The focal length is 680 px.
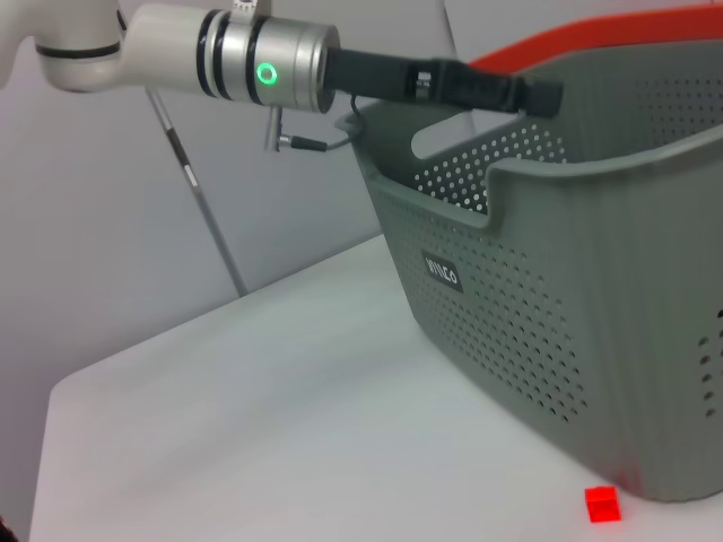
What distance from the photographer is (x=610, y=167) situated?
27.2 centimetres

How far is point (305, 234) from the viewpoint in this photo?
0.872 meters

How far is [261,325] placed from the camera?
76.1 centimetres

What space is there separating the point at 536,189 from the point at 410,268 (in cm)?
23.8

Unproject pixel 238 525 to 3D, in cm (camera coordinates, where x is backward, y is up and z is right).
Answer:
(-46.9, -17.1, -8.8)

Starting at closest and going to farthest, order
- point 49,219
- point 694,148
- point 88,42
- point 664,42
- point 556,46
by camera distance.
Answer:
1. point 694,148
2. point 88,42
3. point 664,42
4. point 556,46
5. point 49,219

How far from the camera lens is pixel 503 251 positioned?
0.367 metres

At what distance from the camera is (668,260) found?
0.956 ft

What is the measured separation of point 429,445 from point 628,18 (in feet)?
1.261

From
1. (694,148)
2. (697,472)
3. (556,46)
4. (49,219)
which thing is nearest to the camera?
(694,148)

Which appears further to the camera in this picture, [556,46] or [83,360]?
[83,360]

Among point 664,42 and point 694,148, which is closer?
point 694,148

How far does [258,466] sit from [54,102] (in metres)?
0.461

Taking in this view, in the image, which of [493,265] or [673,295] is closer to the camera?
[673,295]

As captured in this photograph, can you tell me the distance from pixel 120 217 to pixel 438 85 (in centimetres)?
48.9

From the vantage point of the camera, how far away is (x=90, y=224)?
0.782 meters

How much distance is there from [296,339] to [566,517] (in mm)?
372

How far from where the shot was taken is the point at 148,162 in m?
0.781

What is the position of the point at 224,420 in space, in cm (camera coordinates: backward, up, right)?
(-60.1, -12.9, -12.6)

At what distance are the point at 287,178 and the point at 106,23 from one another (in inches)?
16.04

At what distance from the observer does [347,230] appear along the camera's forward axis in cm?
89.0

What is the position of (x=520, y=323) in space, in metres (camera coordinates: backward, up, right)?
(-0.391, -0.028, 0.086)

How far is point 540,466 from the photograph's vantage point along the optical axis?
1.395 feet
